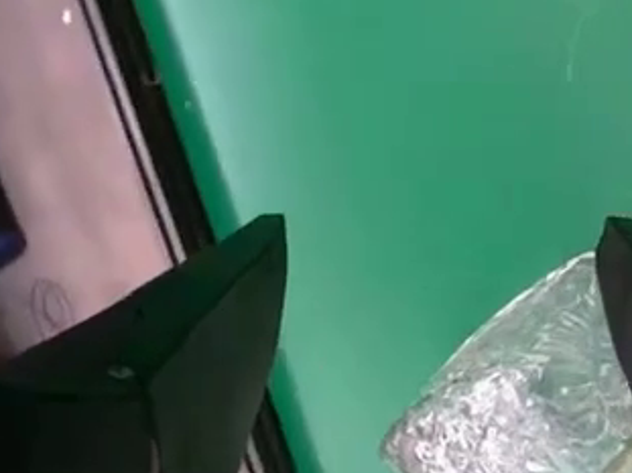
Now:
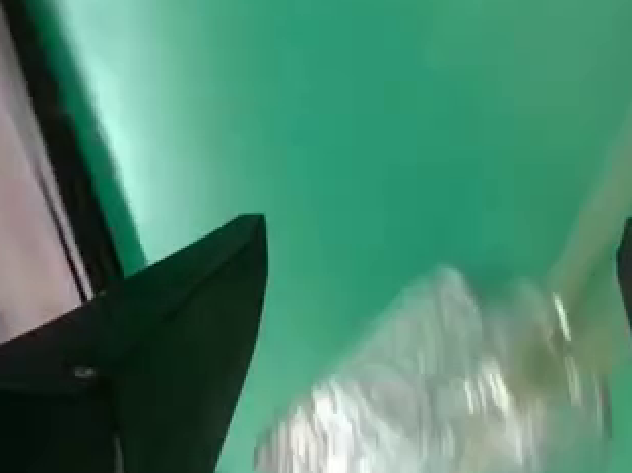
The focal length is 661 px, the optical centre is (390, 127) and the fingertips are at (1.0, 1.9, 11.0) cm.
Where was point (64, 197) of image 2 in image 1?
[158, 171]
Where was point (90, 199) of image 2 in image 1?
[185, 172]
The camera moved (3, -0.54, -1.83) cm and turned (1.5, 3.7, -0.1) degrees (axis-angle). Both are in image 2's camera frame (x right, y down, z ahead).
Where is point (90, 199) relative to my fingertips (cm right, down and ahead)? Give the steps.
In image 1: (185, 172)
Lens distortion: small
Without the rotation = (185, 172) rotated by (-1.5, -3.7, 0.1) degrees = (137, 190)
Disparity in x = 137 - 90 = 47 px
Pixels from centre = 137 - 390 = -253 px
Depth = (focal length × move right - pixels from centre × move ahead) / disparity = (661 × 3 - (-253) × (-1.83)) / 47 = (1983 - 462.99) / 47 = 1520.01 / 47 = 32.3 cm
Right of the camera ≈ -14.8 cm
Down from the camera ≈ 3.6 cm
From the fingertips = (right, down, depth) - fingertips = (-14.8, 3.6, 32.3) - (1.0, 1.9, 11.0) = (-15.8, 1.7, 21.3) cm
Between the fingers? no
